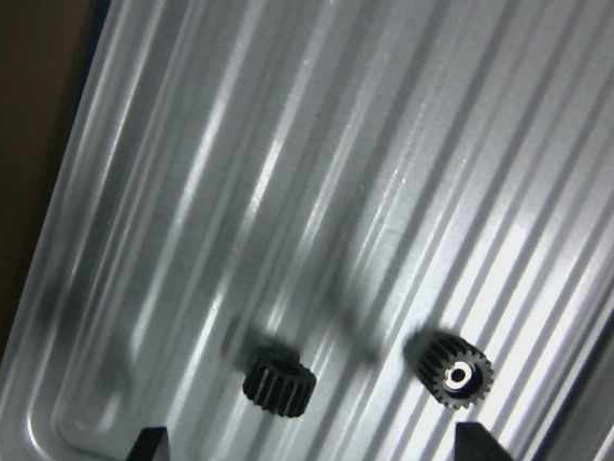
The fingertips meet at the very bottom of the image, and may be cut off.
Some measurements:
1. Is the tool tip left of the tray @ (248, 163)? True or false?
false
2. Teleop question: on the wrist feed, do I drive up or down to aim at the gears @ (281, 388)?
up
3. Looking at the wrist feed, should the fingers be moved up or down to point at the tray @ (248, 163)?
up
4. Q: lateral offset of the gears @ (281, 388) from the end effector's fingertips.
left 9 mm
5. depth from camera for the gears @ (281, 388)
roughly 149 mm
